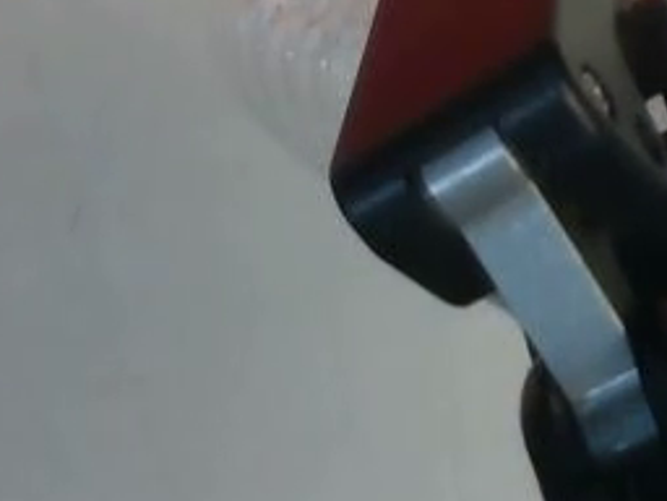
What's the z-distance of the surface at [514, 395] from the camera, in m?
Close to 0.656 meters.
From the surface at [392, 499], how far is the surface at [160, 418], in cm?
They're about 10.9 centimeters apart.
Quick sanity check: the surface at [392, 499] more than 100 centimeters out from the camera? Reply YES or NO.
NO.
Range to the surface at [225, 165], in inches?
22.8 inches.
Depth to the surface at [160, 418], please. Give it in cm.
It's about 64.0 centimeters away.
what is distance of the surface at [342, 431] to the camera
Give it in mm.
656 millimeters or so.
